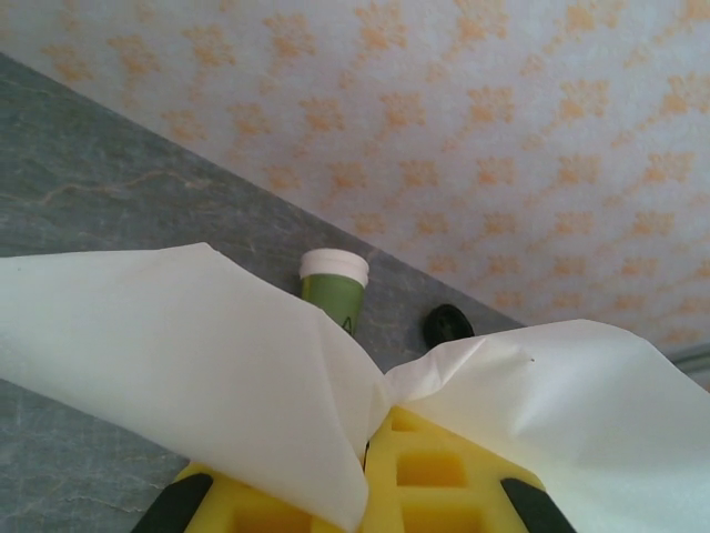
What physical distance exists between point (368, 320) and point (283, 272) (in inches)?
5.50

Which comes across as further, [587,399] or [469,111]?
[469,111]

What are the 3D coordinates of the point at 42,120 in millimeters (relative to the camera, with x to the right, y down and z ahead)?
(-361, -173, 509)

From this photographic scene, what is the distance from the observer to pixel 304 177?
0.60 metres

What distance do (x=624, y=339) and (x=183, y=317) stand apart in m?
0.09

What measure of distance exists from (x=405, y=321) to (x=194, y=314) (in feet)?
1.98

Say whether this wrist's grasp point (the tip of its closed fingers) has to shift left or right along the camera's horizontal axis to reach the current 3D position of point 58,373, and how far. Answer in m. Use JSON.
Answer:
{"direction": "left", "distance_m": 0.041}

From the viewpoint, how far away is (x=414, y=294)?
693mm

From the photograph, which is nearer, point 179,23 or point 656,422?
point 656,422

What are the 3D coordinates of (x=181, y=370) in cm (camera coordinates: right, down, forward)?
(-2.4, 1.5, 6.2)

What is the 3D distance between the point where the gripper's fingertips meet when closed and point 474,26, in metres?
0.43

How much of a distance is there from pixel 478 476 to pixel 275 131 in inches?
21.20

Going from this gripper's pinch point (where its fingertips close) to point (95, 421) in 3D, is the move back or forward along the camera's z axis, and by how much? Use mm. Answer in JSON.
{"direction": "forward", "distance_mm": 312}

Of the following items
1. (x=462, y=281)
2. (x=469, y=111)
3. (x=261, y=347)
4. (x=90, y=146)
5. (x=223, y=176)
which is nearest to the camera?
(x=261, y=347)

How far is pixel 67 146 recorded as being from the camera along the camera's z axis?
20.07 inches

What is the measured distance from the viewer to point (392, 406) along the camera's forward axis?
0.280 feet

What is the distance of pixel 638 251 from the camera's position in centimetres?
61.2

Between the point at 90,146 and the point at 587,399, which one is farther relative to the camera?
the point at 90,146

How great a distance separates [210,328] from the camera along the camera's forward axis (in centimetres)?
6.7

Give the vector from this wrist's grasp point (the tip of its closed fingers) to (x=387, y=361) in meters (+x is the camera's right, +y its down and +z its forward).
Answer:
(0.052, 0.096, 0.515)

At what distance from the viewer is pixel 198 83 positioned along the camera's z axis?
1.680 feet

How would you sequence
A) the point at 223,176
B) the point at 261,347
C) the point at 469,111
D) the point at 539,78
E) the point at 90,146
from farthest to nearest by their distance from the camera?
the point at 223,176 → the point at 90,146 → the point at 469,111 → the point at 539,78 → the point at 261,347

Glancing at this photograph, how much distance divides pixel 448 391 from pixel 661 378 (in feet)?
0.14

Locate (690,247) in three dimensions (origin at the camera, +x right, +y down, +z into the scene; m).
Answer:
(0.465, -0.028, 0.589)

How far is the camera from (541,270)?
0.68 m

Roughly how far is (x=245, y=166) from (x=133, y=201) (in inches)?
6.07

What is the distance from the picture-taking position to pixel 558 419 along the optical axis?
82 mm
